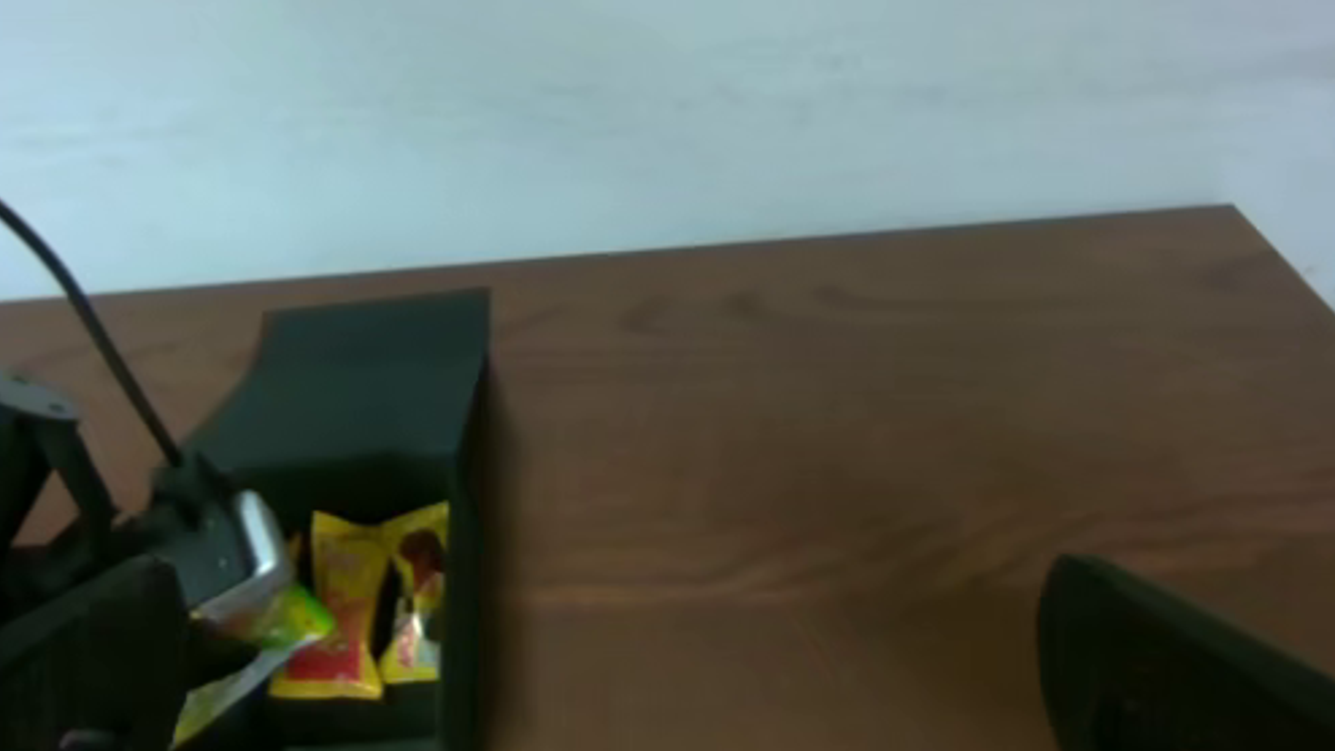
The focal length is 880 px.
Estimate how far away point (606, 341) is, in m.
0.729
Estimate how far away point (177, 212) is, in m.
0.792
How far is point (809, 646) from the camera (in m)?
0.525
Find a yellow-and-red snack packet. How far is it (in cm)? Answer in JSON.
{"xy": [412, 536], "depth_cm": 55.9}
